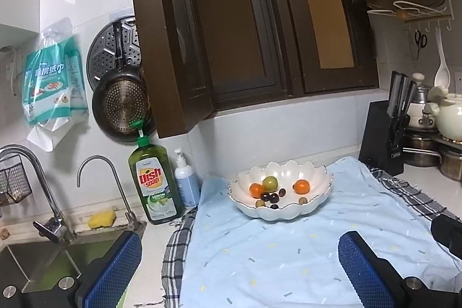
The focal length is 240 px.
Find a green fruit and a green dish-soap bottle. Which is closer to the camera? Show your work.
Green fruit: pixel (269, 183), depth: about 69.0 cm
Green dish-soap bottle: pixel (148, 162), depth: about 59.3 cm
Depths: 59.3 < 69.0
Closer: green dish-soap bottle
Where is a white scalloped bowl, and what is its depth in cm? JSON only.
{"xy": [286, 172], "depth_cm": 73.9}
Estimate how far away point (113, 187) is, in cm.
71.4
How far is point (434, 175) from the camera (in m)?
0.586
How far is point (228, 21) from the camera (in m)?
0.749
